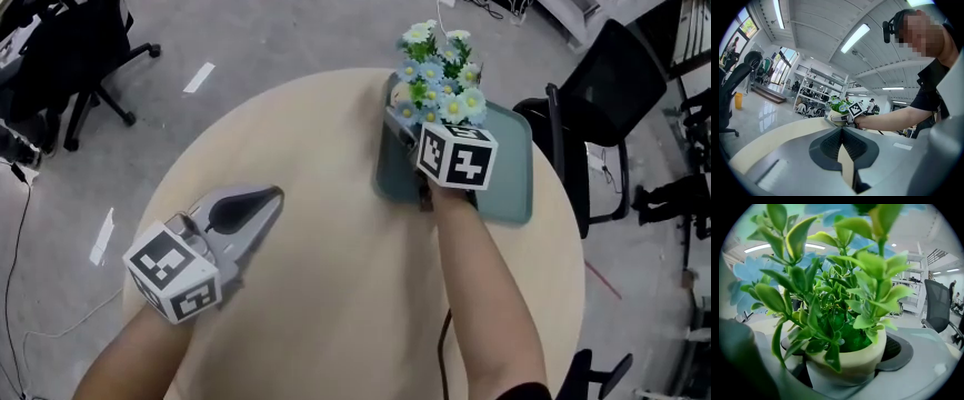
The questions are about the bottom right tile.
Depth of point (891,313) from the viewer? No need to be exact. 135 cm.
